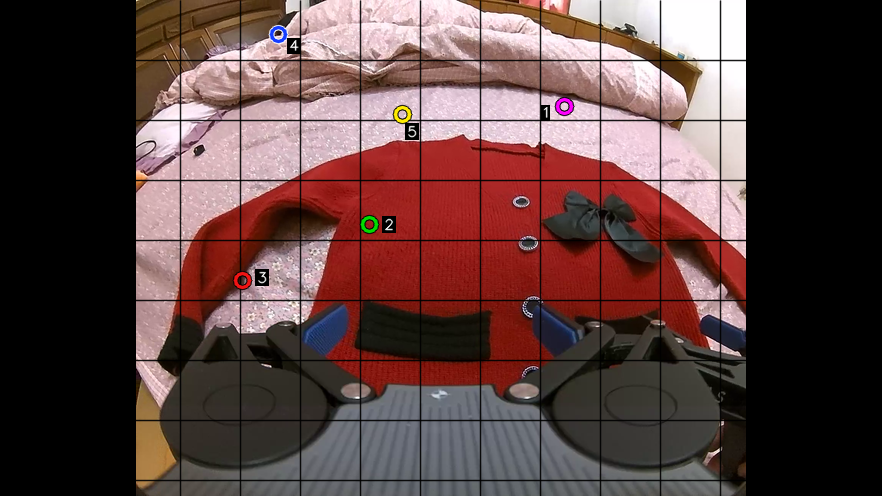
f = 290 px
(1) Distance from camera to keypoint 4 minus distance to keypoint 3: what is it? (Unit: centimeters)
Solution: 73.5 cm
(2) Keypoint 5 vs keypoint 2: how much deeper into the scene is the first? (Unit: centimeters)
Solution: 24.5 cm
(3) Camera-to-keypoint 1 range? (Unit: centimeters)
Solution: 65.8 cm
